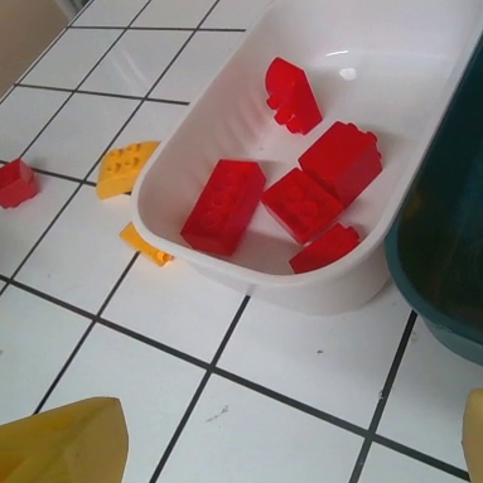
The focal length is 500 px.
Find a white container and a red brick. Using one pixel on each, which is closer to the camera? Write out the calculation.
White container: at (294, 289), depth ≈ 23.2 cm
Red brick: at (11, 182), depth ≈ 41.6 cm
Compare the depths: 23.2 < 41.6
Closer: white container
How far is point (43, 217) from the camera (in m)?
0.416
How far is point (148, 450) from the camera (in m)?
0.277
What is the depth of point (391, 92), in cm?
36.6
